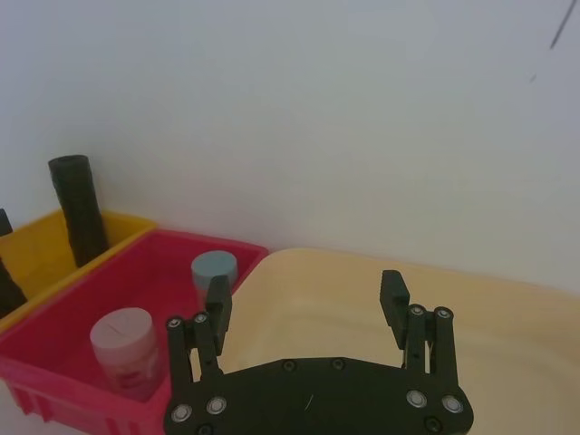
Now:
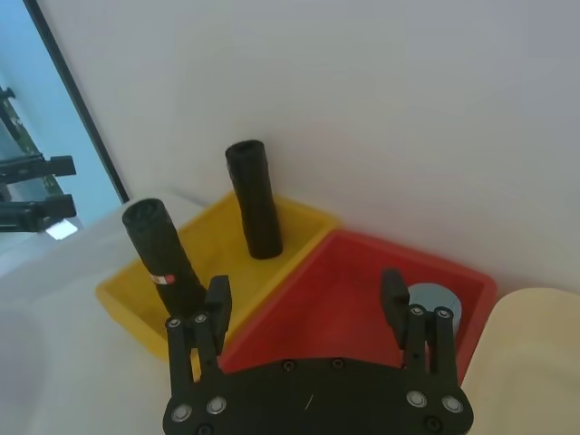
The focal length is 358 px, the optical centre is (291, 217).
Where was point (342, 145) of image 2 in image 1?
[154, 158]
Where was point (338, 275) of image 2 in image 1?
[158, 271]
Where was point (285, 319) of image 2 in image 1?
[100, 299]
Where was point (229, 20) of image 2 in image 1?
[55, 55]
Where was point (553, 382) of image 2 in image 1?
[310, 317]
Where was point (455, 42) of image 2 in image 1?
[216, 78]
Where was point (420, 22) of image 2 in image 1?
[193, 64]
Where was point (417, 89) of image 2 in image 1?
[199, 110]
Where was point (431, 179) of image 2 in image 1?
[219, 178]
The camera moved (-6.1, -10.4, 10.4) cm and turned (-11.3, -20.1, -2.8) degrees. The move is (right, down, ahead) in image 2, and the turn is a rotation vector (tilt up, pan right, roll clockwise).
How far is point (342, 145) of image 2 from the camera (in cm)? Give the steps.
Match in image 1: (154, 158)
Lens distortion: small
Corrected for the turn = (154, 158) rotated by (11.3, 20.1, 2.8) degrees = (287, 84)
Disparity in y = 84 − 145 = -61 px
Pixels from centre = 84 − 217 = -133 px
Depth = (focal length × move down − pixels from centre × move ahead) ÷ disparity = (358 × (-10.4) − (-133) × 10.4) ÷ (-61) = (-3723.2 − (-1383.2)) ÷ (-61) = -2340 ÷ (-61) = 38.4 cm
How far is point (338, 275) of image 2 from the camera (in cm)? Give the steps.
Match in image 1: (158, 271)
Lens distortion: small
Corrected for the turn = (158, 271) rotated by (11.3, 20.1, 2.8) degrees = (289, 195)
Disparity in y = 195 − 275 = -80 px
Pixels from centre = 195 − 217 = -22 px
Depth = (focal length × move down − pixels from centre × move ahead) ÷ disparity = (358 × (-10.4) − (-22) × 10.4) ÷ (-80) = (-3723.2 − (-228.8)) ÷ (-80) = -3494.4 ÷ (-80) = 43.7 cm
